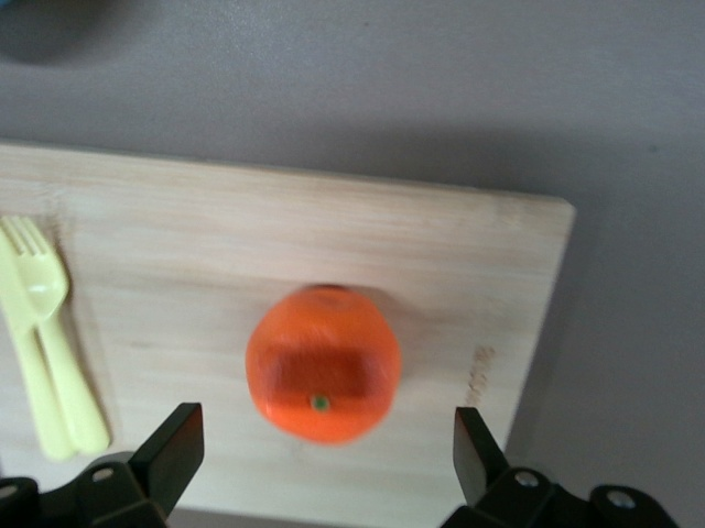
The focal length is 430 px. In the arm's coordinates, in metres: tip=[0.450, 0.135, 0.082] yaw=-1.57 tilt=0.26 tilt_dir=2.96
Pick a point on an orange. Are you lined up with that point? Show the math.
Orange: pixel (324, 358)
Spot straight below the gripper: (335, 390)
Offset right in the image ~ -0.005 m
Offset up in the image ~ 0.015 m
Image right, in the arm's axes = (cos(yaw), sin(yaw)) = (cos(-1.57), sin(-1.57)) = (0.001, -1.000)
Image up, in the arm's axes = (-sin(yaw), cos(yaw)) = (1.000, 0.001)
Move = offset right * image right + offset up * image up = -0.005 * (0.001, -1.000) + 0.015 * (1.000, 0.001) = (0.015, 0.005) m
Goal = tip + move = (0.450, 0.135) + (0.015, 0.005) = (0.465, 0.140) m
Distance to move = sqrt(0.015**2 + 0.005**2) = 0.016 m
Lined up (within 0.02 m)? 0.016 < 0.02, so yes
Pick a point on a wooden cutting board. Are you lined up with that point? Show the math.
Wooden cutting board: pixel (180, 250)
Spot straight below the gripper: (335, 390)
Offset right in the image ~ -0.085 m
Offset up in the image ~ 0.049 m
Image right, in the arm's axes = (cos(yaw), sin(yaw)) = (cos(-1.57), sin(-1.57)) = (0.001, -1.000)
Image up, in the arm's axes = (-sin(yaw), cos(yaw)) = (1.000, 0.001)
Move = offset right * image right + offset up * image up = -0.085 * (0.001, -1.000) + 0.049 * (1.000, 0.001) = (0.049, 0.085) m
Goal = tip + move = (0.450, 0.135) + (0.049, 0.085) = (0.499, 0.220) m
Distance to move = sqrt(0.049**2 + 0.085**2) = 0.098 m
Lined up (within 0.02 m)? 0.098 >= 0.02, so no
